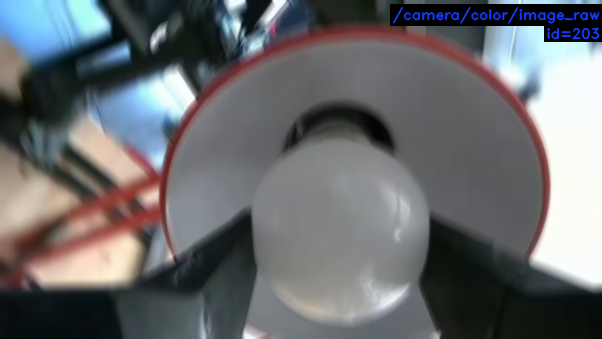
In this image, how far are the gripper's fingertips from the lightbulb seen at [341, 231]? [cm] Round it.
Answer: Around 3 centimetres, I'd say.
